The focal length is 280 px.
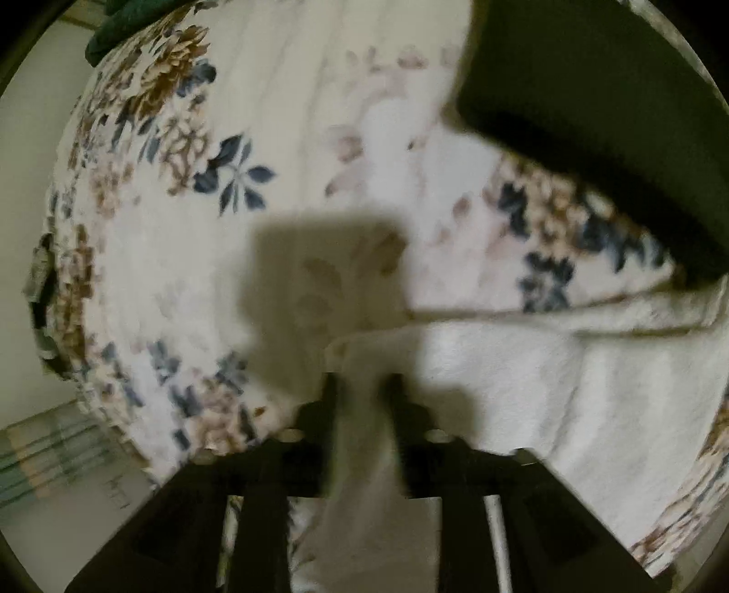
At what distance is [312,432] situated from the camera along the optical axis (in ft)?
0.26

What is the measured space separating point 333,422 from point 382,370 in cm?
3.8

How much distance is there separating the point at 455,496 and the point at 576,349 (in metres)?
0.10

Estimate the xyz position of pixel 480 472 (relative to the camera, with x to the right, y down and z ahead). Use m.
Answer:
(0.034, 0.047, 0.065)

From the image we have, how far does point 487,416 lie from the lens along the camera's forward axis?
11.6 centimetres

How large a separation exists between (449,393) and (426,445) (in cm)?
4.8

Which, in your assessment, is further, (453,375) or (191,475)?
(453,375)

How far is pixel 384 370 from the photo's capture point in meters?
0.12

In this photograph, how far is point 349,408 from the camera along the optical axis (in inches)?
4.59

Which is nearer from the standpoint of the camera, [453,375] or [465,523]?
[465,523]

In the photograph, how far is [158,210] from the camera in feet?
0.51

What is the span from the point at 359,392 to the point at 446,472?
2.33 inches

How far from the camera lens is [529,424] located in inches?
4.53

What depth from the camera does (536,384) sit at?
0.12 m

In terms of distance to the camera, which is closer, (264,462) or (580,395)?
(264,462)

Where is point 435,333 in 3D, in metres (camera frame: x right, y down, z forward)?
(0.031, 0.011, 0.117)

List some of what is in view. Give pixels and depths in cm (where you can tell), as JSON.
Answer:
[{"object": "white knit garment", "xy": [570, 388], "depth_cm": 11.0}, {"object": "folded black garment", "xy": [592, 114]}, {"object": "flowered bedcover", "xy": [182, 228]}]

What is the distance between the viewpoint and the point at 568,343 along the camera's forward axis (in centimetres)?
11.0
